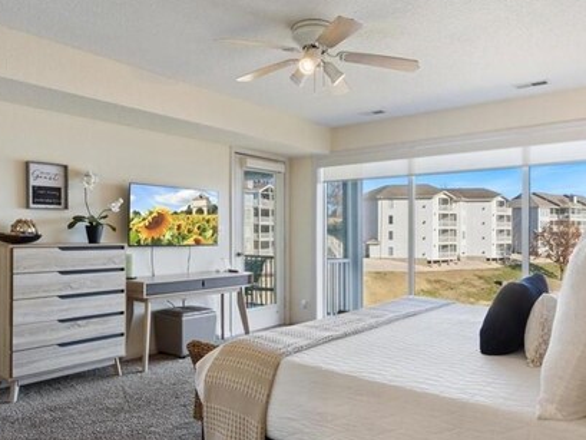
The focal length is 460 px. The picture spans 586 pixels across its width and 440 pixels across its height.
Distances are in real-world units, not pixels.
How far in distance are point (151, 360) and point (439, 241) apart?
3289 mm

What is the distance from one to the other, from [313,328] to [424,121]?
327 cm

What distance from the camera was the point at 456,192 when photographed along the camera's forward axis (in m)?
5.05

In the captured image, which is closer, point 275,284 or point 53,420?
point 53,420

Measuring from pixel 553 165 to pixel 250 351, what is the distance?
3.61 m

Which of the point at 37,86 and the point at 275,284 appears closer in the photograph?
the point at 37,86

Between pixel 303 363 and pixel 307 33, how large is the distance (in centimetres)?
202

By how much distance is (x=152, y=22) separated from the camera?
303 cm

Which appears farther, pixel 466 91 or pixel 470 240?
pixel 470 240

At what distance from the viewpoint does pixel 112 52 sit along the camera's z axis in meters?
3.56

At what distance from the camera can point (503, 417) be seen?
1.31 meters

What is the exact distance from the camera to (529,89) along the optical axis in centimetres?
395

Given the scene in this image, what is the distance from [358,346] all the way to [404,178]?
11.4 ft

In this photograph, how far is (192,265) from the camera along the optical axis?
16.5 feet

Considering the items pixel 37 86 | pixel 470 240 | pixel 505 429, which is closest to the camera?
pixel 505 429

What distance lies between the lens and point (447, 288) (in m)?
5.15

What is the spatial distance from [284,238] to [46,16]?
3613 mm

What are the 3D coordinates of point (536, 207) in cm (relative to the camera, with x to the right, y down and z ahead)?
(242, -13, 433)

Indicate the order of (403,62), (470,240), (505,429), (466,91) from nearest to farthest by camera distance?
(505,429) < (403,62) < (466,91) < (470,240)

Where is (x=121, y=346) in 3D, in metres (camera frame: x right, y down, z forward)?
(-1.41, 1.06, 3.93)

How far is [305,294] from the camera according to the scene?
588 cm

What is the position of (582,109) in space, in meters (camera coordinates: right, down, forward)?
(2.56, -0.97, 3.87)

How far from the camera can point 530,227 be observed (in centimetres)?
434
